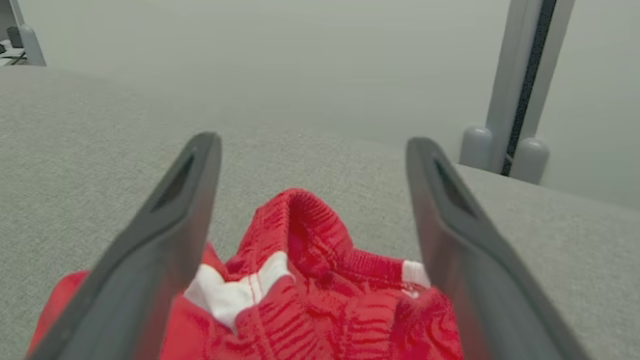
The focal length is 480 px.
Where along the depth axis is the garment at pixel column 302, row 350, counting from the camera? Approx. 14.9 cm.
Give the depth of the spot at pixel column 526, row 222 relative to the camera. Approx. 32.8 cm.
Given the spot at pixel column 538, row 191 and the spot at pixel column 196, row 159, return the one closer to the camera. The spot at pixel column 196, row 159.
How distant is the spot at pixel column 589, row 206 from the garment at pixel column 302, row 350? Approx. 29.6 cm.
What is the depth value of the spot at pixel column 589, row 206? Approx. 35.7 cm.
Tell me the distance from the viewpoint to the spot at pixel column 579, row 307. Approx. 26.8 cm.
